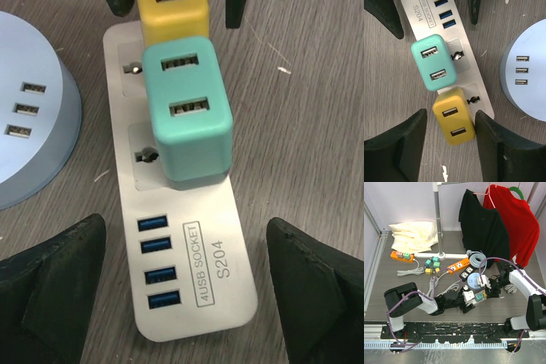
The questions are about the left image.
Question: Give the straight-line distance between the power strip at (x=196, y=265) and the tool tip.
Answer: 23 millimetres

